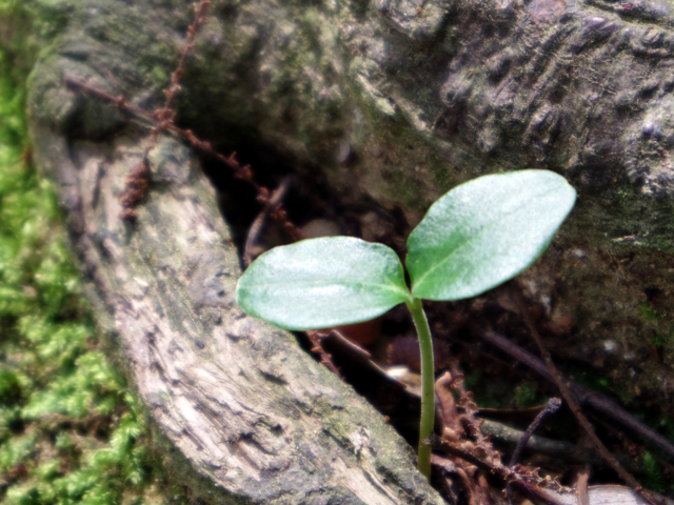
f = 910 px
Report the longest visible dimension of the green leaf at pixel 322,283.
1.9 cm
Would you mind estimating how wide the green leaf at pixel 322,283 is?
1.0 cm
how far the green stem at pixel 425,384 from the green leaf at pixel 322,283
2.0 cm
